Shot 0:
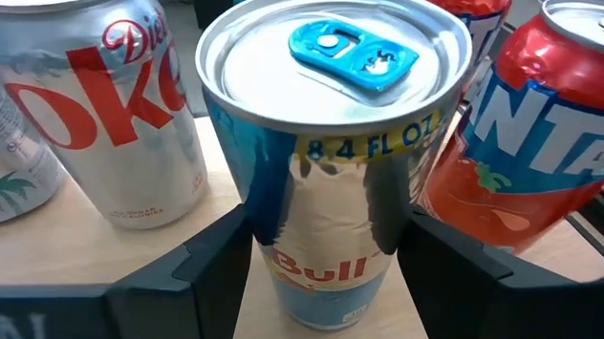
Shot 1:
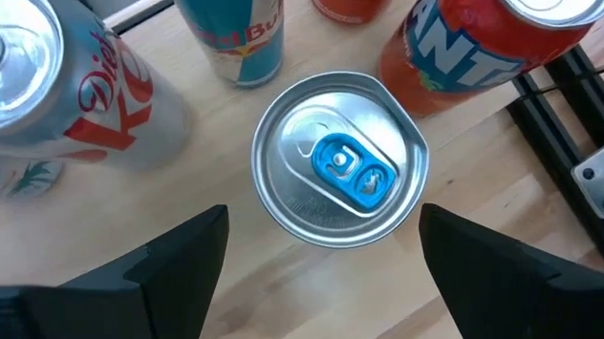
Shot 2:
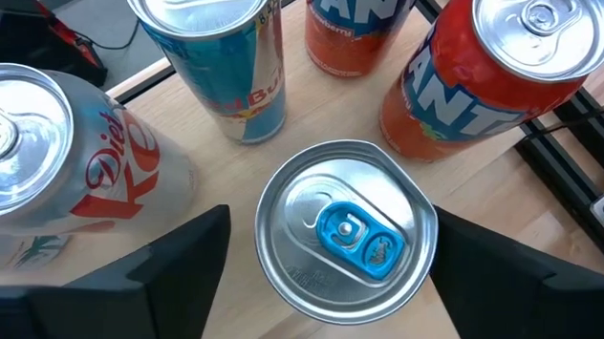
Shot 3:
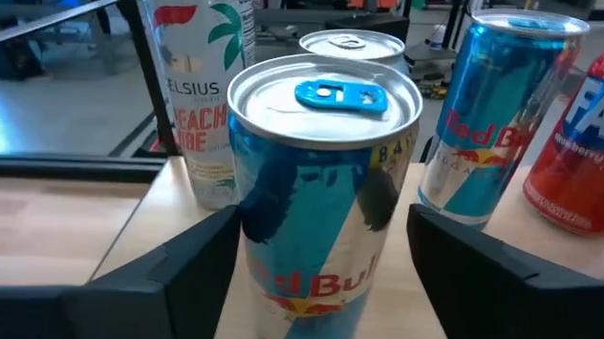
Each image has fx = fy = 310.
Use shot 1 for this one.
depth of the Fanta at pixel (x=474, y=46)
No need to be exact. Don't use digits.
thirteen centimetres
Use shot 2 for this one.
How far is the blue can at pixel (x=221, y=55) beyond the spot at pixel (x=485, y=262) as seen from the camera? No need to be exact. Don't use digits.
four centimetres
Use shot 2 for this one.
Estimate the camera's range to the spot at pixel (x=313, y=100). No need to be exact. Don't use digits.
twenty-four centimetres
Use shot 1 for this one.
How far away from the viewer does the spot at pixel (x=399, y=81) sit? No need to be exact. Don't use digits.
nineteen centimetres
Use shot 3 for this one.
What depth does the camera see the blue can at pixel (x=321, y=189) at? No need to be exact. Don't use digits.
eight centimetres
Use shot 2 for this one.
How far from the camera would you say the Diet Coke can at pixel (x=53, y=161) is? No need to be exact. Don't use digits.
ten centimetres
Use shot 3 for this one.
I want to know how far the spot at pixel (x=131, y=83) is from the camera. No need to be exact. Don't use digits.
two hundred fifty centimetres
